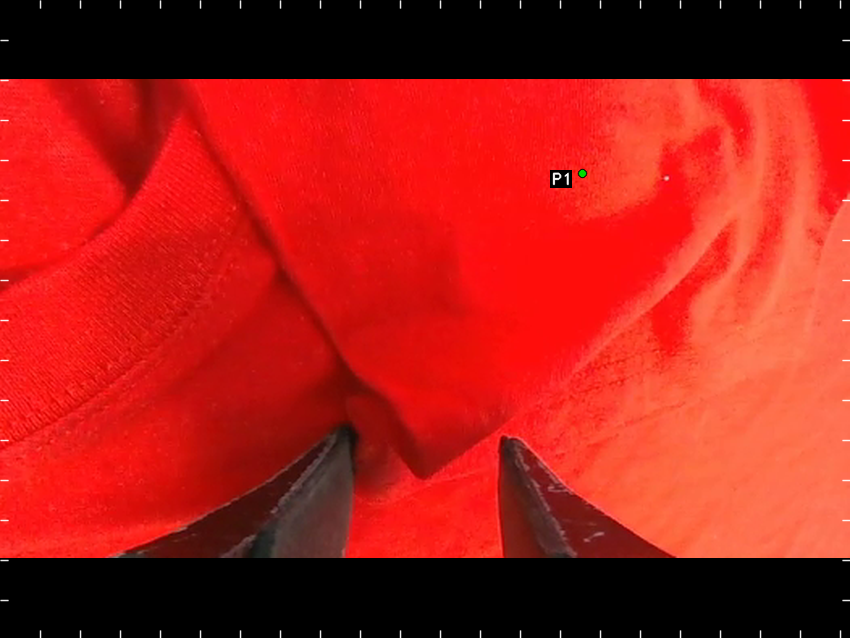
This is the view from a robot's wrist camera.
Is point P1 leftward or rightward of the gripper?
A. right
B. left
A

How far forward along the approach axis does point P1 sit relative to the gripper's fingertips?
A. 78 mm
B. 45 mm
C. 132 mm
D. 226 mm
B

